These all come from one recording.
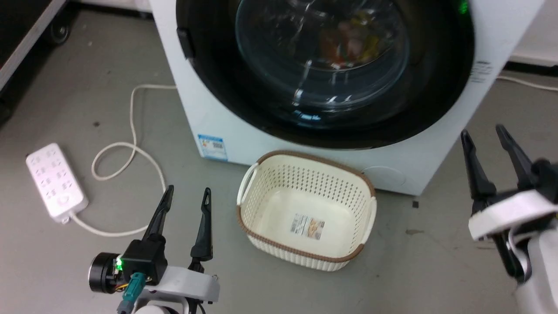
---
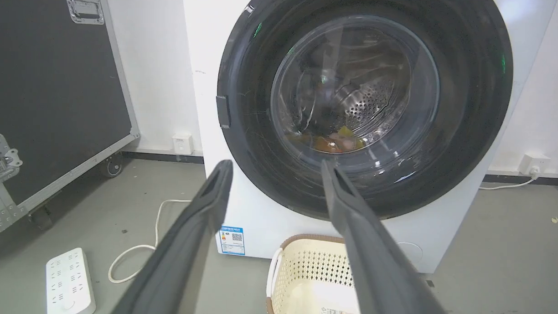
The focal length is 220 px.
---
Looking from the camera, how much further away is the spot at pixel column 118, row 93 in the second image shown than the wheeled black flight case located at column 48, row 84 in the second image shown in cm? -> 30.7
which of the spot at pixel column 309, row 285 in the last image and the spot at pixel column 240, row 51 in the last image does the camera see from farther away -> spot at pixel column 309, row 285 in the last image
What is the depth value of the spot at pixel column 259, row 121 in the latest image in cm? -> 44.4
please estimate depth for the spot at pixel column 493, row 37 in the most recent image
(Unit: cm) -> 30.3
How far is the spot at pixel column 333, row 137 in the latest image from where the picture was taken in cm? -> 49.0
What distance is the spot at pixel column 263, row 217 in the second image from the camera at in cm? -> 57.6
